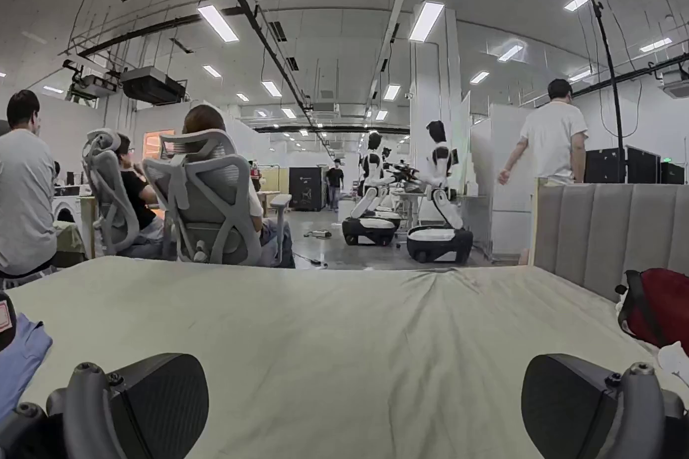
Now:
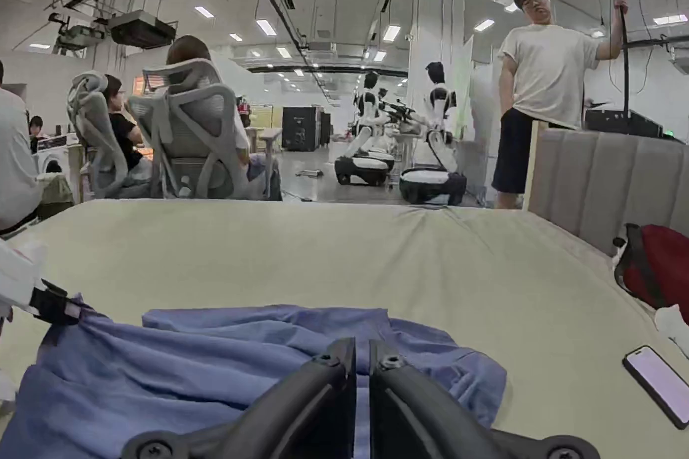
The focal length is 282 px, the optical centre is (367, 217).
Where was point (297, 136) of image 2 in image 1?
[304, 196]
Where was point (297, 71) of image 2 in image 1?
[302, 131]
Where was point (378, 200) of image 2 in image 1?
[387, 263]
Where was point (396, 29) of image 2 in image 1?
[395, 88]
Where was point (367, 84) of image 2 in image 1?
[371, 145]
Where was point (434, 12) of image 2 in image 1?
[432, 69]
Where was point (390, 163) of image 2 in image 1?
[396, 222]
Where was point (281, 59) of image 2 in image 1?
[287, 119]
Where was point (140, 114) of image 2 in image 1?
[155, 178]
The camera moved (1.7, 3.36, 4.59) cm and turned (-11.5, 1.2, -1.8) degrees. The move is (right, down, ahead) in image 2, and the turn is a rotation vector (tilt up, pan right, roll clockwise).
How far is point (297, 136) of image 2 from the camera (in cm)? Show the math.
In image 1: (304, 196)
Lens distortion: small
With the camera's turn undone = (304, 196) rotated by (11.5, -1.2, 1.8) degrees = (297, 135)
Disparity in y = 135 - 136 = -1 px, too small to triangulate
Depth ~ 644.0 cm
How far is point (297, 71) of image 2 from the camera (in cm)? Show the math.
In image 1: (302, 131)
Lens distortion: too large to triangulate
Depth ~ 664.4 cm
